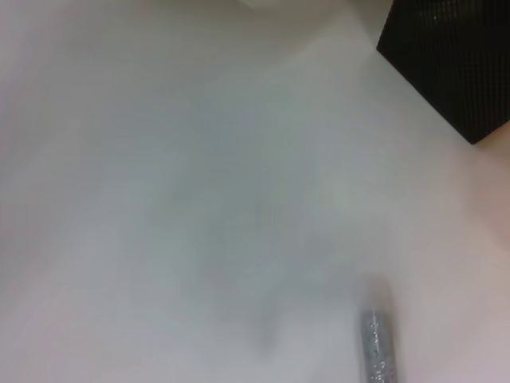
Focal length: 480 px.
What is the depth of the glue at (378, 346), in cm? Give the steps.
Actual size ≈ 1.4 cm
Endpoints: (362, 348), (393, 345)
Size in the image = sqrt((393 - 362)^2 + (348 - 345)^2) = 31 px
Distance = focal length * actual size / size in the image = 480 * 1.4 / 31 = 21.7 cm
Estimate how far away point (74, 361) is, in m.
0.238
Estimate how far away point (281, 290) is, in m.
0.236
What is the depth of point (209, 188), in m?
0.248
